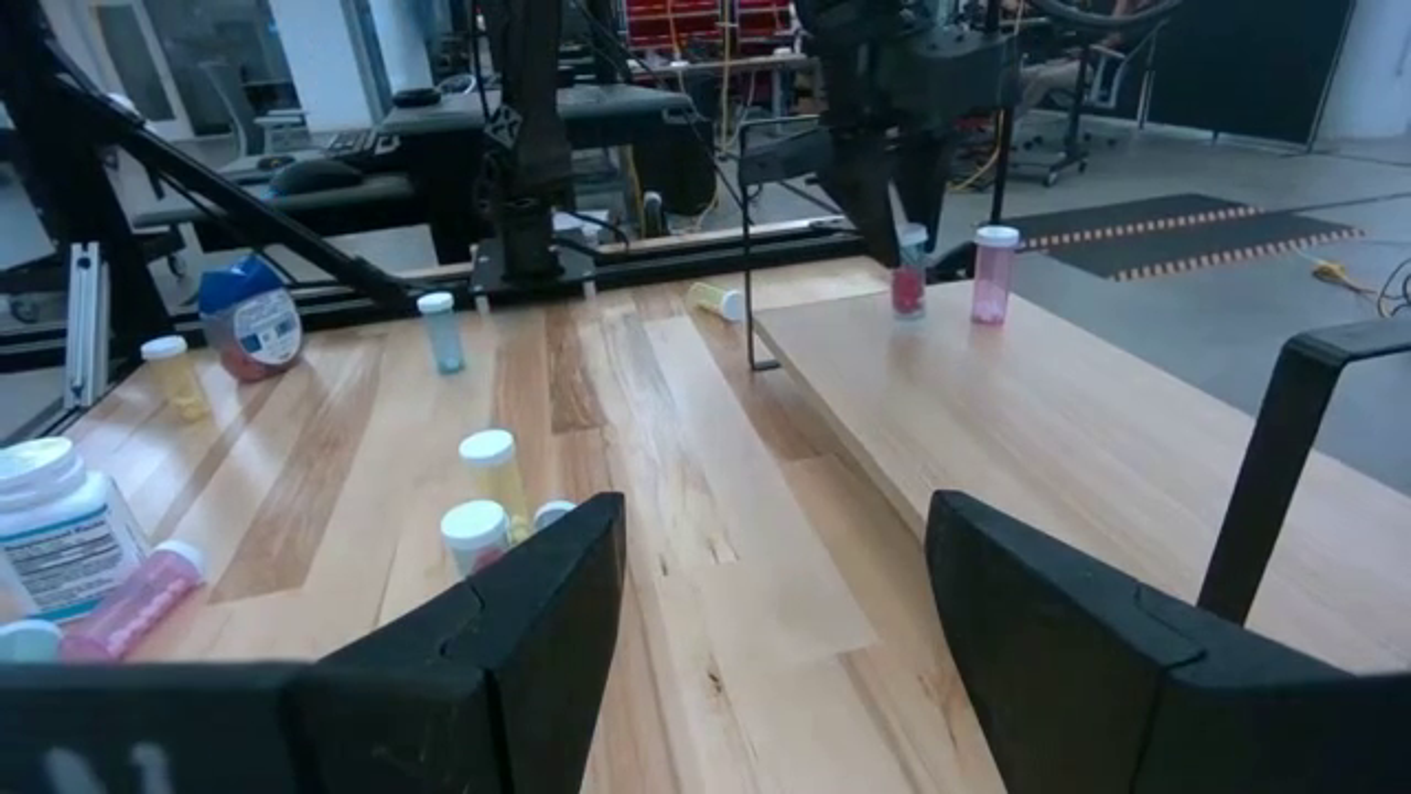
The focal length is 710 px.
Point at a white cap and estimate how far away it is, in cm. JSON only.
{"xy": [488, 451], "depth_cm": 34.9}
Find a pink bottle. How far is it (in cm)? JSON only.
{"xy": [997, 239], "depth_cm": 45.9}
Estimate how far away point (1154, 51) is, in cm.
489.1
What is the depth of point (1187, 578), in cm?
26.1
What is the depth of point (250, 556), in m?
0.384
